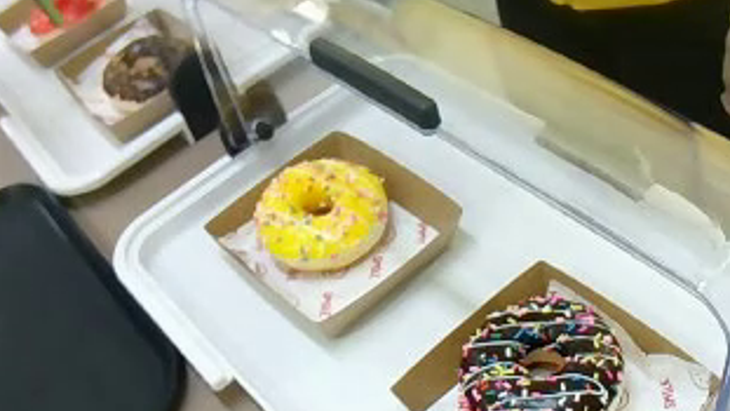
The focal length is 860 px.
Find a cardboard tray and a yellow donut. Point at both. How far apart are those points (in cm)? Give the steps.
Cardboard tray: pixel (409, 189), depth ≈ 59.6 cm
Yellow donut: pixel (325, 207), depth ≈ 58.4 cm
Gap across the image ≈ 6.0 cm
Depth gap = 59.6 − 58.4 = 1.2 cm
Total distance = √(gap across the image² + depth gap²) = √(6.0² + 1.2²) = 6.1 cm
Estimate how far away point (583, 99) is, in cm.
40.6
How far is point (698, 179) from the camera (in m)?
0.37
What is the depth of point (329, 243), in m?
0.55
